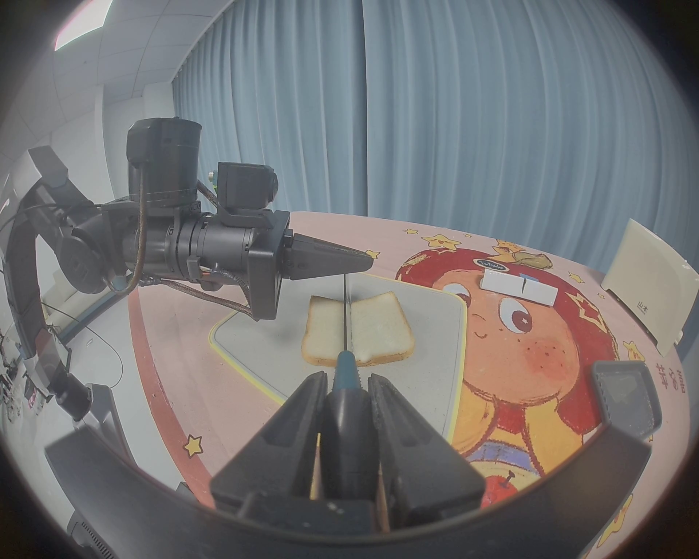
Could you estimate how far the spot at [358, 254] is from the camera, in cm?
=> Estimated at 15.9 cm.
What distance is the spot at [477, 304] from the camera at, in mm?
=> About 209 mm from the camera.
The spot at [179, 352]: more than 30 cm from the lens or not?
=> No
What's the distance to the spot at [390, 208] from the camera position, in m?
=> The depth is 0.970 m.
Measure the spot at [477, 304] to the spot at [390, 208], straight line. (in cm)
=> 86.6 cm
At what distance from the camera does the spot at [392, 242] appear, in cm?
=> Close to 37.7 cm.
